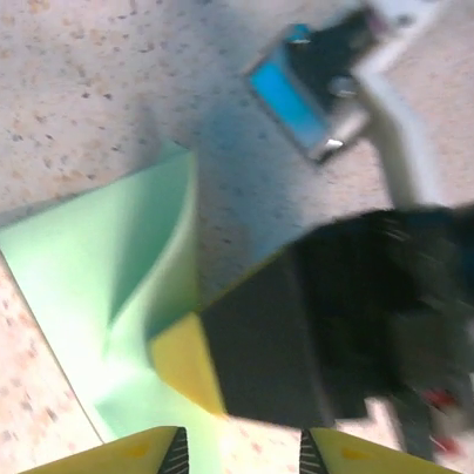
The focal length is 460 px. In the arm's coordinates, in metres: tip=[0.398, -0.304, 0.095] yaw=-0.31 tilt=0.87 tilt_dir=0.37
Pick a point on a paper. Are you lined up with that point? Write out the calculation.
Paper: pixel (103, 263)
Where the gripper would land if lowered straight down: (79, 386)
Offset right in the picture: about 0.007 m
Offset up in the picture: about 0.042 m
Picture right, in the arm's axes = (cos(yaw), sin(yaw)) = (cos(-0.31), sin(-0.31)) = (0.952, -0.305)
Picture up, in the arm's axes = (-sin(yaw), cos(yaw)) = (0.305, 0.952)
Move = offset right * picture right + offset up * picture up = 0.007 * (0.952, -0.305) + 0.042 * (0.305, 0.952) = (0.019, 0.038) m
Goal = tip + move = (0.398, -0.304) + (0.019, 0.038) = (0.417, -0.266) m
Distance to move = sqrt(0.019^2 + 0.038^2) = 0.042 m
Lined up (within 0.02 m)? 0.042 >= 0.02, so no
